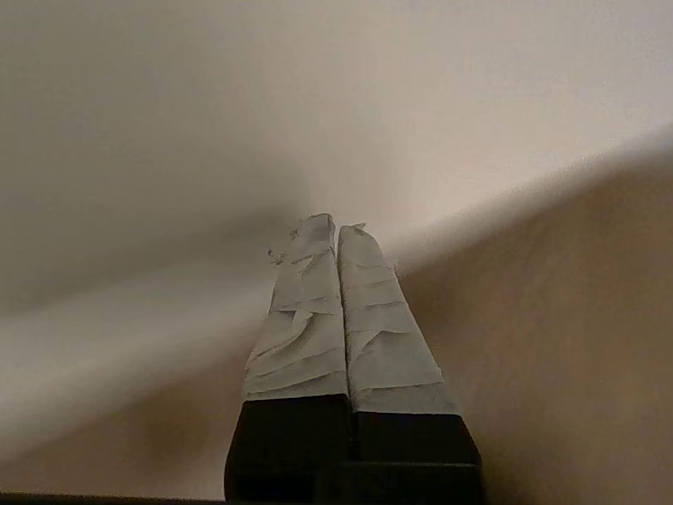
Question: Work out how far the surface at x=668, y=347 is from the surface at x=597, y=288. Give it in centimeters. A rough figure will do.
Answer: The surface at x=668, y=347 and the surface at x=597, y=288 sit about 23 centimeters from each other.

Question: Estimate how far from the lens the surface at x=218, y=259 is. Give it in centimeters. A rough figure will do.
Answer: The surface at x=218, y=259 has a depth from the camera of 60 centimeters.

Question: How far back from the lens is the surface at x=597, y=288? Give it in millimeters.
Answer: The estimated depth of the surface at x=597, y=288 from the camera is 978 millimeters.

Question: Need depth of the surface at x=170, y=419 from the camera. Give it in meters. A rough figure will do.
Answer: The depth of the surface at x=170, y=419 is 0.64 meters.

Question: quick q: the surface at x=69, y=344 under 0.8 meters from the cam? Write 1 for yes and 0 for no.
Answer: 1

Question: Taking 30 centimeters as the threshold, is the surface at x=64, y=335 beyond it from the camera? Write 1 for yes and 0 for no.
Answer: 1

